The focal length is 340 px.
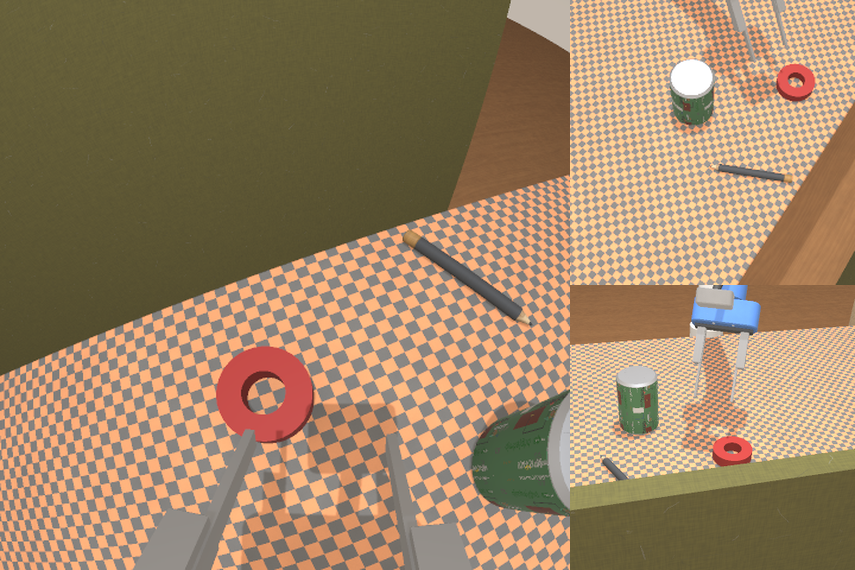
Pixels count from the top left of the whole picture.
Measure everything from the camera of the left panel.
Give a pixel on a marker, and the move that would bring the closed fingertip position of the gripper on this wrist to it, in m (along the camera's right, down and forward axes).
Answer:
(466,277), offset (0.140, -0.078, 0.117)

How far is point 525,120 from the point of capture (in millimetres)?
1691

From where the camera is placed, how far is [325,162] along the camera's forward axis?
57.1 centimetres

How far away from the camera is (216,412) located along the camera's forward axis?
0.25 meters

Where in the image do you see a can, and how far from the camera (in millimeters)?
(564,453), 101 millimeters

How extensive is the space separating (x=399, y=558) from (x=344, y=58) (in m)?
0.57

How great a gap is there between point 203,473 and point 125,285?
53.4 cm

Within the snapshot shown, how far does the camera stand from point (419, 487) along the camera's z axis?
19.6cm

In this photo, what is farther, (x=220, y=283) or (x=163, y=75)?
(x=220, y=283)

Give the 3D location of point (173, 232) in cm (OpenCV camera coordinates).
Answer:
(-20.6, -9.5, 59.4)

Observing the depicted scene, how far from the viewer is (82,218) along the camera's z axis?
49.2cm

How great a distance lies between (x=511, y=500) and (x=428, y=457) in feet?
0.24

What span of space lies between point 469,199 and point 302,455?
1.51 m

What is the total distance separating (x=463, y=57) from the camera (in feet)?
1.42

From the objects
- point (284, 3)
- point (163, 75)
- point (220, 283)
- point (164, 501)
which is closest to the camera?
point (164, 501)

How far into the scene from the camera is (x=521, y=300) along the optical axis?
0.831ft

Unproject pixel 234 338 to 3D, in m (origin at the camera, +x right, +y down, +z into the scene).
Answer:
(-0.042, 0.044, 0.276)

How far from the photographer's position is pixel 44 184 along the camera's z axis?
41.4 centimetres
